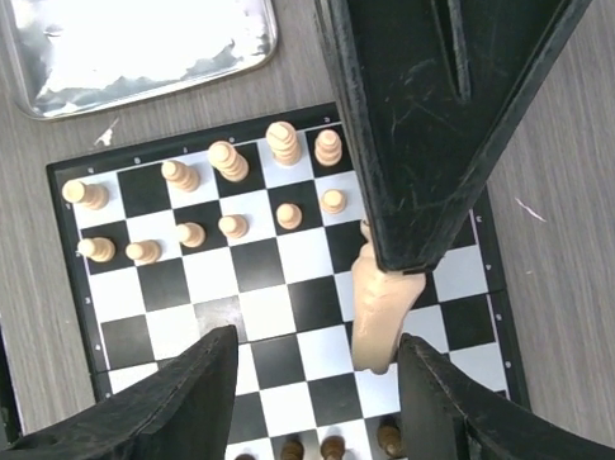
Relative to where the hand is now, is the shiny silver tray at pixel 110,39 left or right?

left

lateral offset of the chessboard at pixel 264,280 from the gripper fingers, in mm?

37 left

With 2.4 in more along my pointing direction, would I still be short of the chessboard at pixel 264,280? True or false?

True.

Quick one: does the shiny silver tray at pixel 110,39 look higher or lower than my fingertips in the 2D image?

Higher.

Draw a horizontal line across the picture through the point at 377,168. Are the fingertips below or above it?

Below.

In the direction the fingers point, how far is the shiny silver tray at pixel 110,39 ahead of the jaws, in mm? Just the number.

280

